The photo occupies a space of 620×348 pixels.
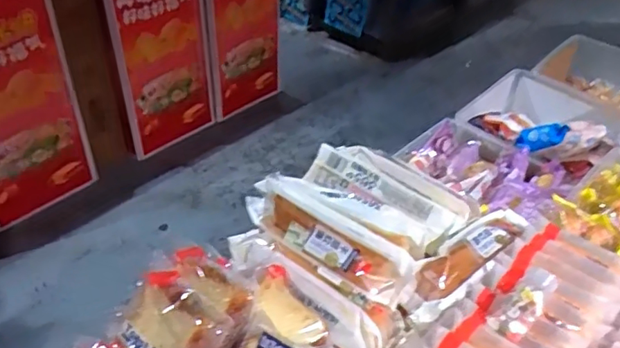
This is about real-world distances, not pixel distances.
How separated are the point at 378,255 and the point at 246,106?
5.370 feet

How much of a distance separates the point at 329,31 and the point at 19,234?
1.571 m

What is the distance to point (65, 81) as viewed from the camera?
63.90 inches

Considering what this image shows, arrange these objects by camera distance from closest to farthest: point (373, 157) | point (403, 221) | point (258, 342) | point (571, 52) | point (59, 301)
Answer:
point (258, 342) < point (403, 221) < point (373, 157) < point (571, 52) < point (59, 301)

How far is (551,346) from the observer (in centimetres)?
58.3

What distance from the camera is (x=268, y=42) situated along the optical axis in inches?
84.90

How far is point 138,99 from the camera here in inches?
71.69

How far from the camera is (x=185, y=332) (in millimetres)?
576

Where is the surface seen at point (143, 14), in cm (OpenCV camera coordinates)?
(-49.3, -47.2, 164.2)

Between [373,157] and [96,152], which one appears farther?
[96,152]

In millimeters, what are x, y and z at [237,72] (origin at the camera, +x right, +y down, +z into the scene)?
(-277, -392, 2132)

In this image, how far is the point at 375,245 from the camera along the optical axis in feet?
2.218

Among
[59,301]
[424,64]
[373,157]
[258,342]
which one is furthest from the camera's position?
[424,64]

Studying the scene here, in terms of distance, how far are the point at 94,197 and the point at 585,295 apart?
167.8cm

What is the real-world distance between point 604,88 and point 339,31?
1424mm

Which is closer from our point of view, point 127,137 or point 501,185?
point 501,185

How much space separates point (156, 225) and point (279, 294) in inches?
49.70

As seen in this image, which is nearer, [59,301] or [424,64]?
[59,301]

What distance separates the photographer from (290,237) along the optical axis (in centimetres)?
72.9

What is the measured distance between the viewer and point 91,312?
156.5cm

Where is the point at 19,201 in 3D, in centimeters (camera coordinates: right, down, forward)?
(-89.0, 8.5, 169.9)

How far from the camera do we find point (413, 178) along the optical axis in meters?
0.812

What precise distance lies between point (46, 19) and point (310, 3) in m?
1.505
